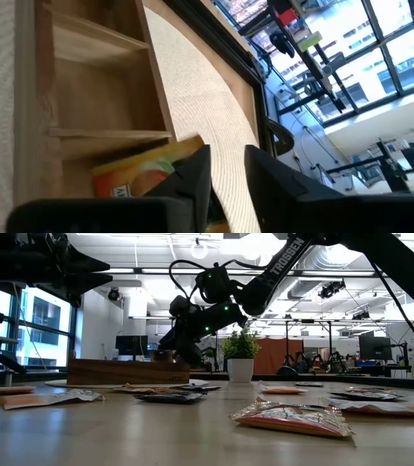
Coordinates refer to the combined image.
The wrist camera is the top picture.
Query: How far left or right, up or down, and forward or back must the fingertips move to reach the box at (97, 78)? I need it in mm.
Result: left by 102, up by 26, forward by 73
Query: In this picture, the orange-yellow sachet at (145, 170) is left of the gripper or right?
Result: left
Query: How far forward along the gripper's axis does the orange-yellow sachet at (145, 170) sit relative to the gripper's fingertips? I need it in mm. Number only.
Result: 14
